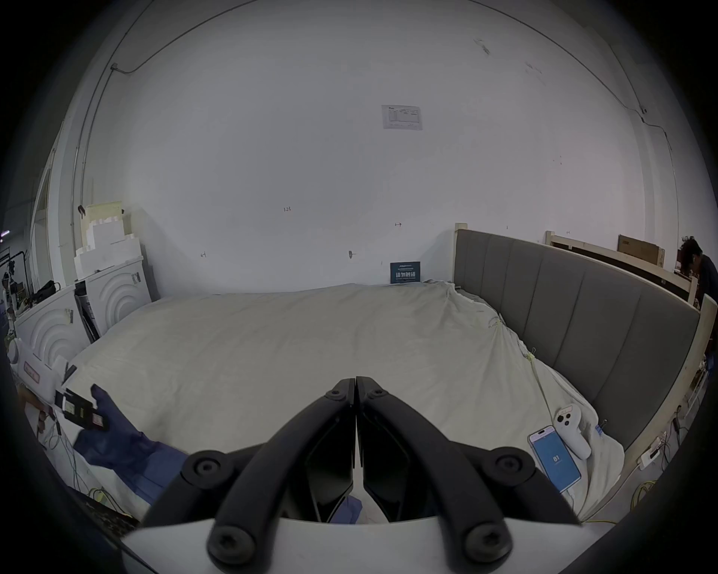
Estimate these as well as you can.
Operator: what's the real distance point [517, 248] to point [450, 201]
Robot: Somewhere around 25.3 inches.
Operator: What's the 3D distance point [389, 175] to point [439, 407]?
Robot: 43.0 inches
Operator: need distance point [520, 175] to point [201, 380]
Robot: My estimate is 75.0 inches.
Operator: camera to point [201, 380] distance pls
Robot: Around 17.7 inches.
